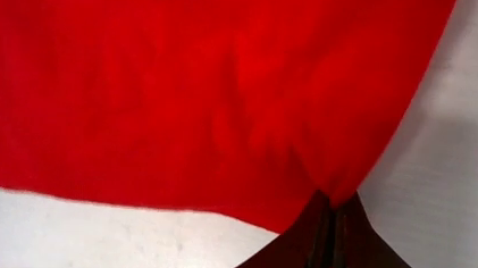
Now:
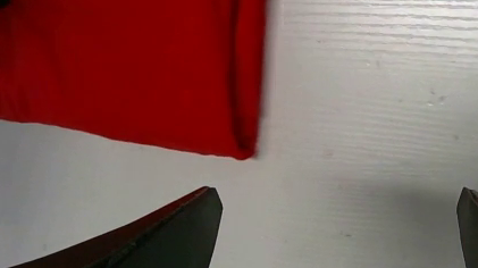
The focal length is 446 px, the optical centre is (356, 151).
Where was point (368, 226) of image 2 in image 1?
out of view
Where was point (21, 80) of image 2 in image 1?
out of view
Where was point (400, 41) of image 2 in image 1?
out of view
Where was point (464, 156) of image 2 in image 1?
out of view
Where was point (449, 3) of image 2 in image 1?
out of view
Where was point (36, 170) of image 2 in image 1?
out of view
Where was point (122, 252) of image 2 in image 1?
on the gripper
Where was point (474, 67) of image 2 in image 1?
out of view
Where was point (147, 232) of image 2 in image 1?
on the gripper
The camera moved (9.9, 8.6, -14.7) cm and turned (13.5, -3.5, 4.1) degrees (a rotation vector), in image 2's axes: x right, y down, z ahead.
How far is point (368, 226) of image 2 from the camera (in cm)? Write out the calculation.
Same point in image 1: out of view, so can't triangulate
Estimated depth ≈ 27.5 cm
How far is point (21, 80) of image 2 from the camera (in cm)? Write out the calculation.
Same point in image 1: out of view, so can't triangulate
Estimated depth ≈ 32.3 cm
